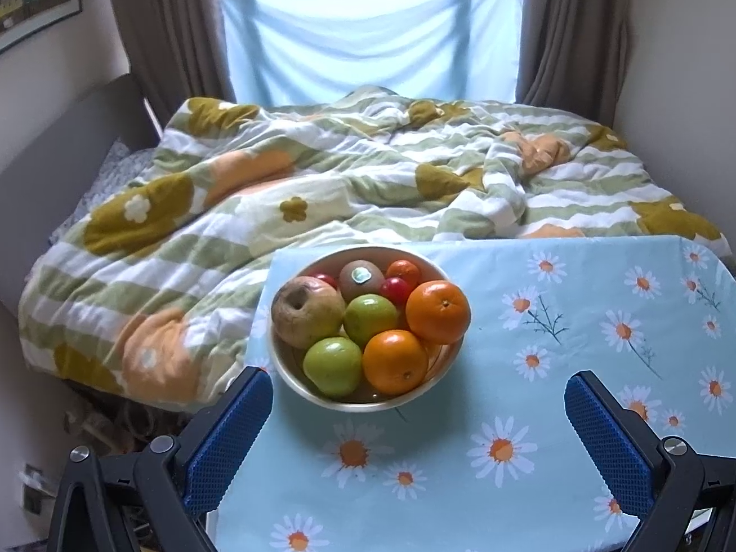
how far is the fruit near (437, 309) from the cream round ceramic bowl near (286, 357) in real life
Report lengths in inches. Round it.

6

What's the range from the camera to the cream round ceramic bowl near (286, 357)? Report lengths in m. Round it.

0.31

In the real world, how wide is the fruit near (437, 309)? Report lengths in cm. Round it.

6

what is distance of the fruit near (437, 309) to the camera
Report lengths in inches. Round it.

11

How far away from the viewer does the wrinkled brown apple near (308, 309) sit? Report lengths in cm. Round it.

30

